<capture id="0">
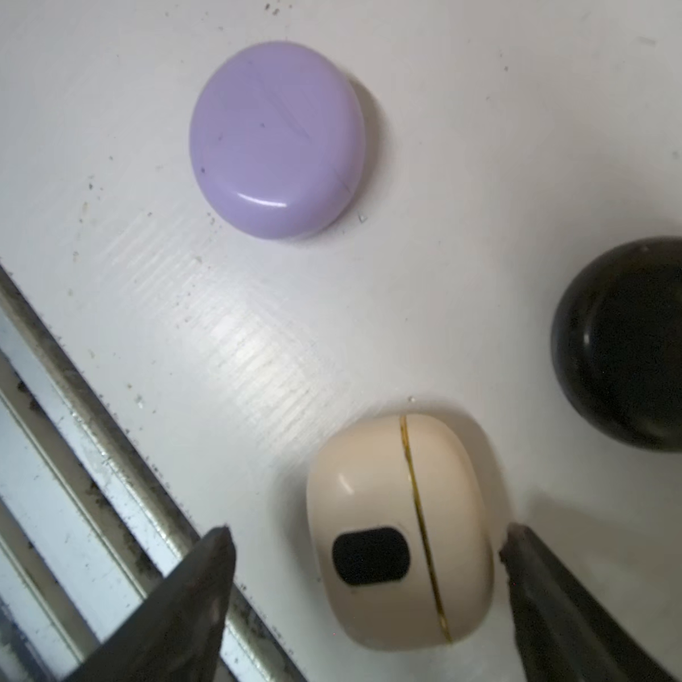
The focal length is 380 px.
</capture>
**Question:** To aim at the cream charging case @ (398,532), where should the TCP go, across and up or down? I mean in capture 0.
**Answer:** right 8 mm and up 5 mm

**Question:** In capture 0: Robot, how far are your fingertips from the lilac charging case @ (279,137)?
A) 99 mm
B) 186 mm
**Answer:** A

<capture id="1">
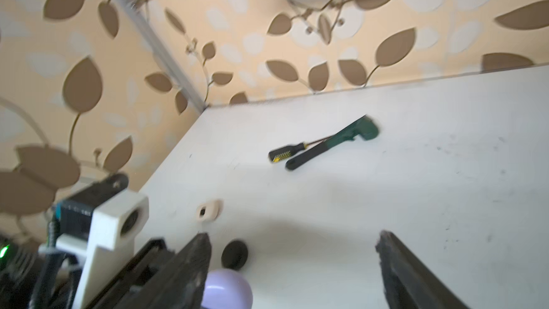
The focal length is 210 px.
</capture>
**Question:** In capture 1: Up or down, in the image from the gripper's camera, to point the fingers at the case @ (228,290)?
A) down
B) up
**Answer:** A

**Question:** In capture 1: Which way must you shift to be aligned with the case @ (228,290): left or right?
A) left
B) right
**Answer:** A

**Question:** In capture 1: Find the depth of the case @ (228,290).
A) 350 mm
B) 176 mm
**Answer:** B

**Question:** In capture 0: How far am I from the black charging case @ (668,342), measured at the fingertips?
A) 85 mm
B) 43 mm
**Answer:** A

